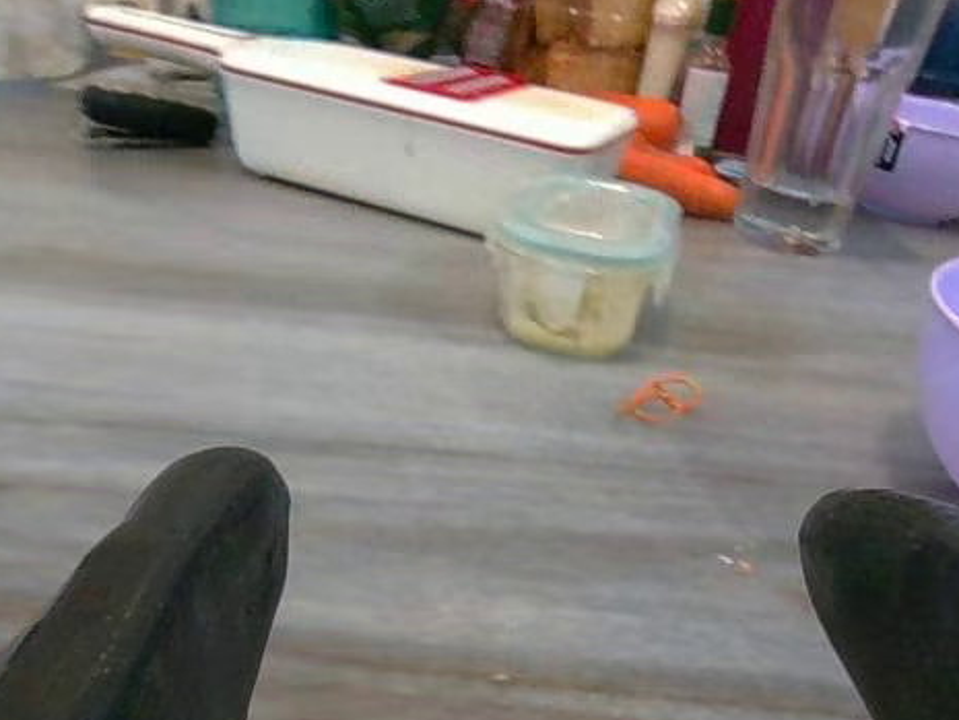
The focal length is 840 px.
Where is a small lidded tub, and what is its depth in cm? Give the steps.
Location: (588, 265)
Edge pixels: (491, 257), (671, 275)
Size in pixels = √((671 - 491)² + (275 - 257)²) = 181 px
True size ≈ 6.7 cm
Distance from the camera = focal length × true size / size in pixels = 840 × 6.7 / 181 = 31.1 cm
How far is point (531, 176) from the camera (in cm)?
37.5
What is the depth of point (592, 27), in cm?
58.0
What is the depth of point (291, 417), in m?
0.24
